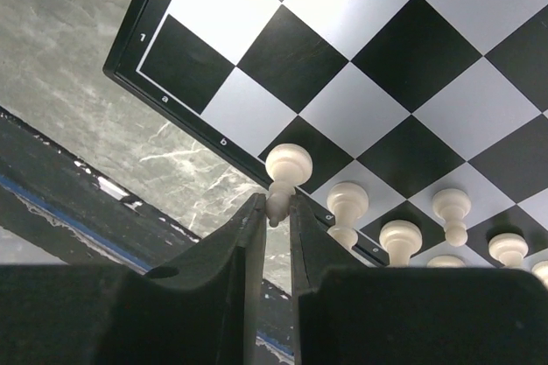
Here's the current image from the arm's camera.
Held up as a printed transparency and seen from its printed side, which side of the small cream pawn at (401, 242) would the white pawn at (288, 158) be on, right or left?
A) left
B) right
A) left
Would the small cream pawn at (401, 242) have to shift right in the image to move horizontally toward the white pawn at (288, 158)?
A) no
B) yes
A) no
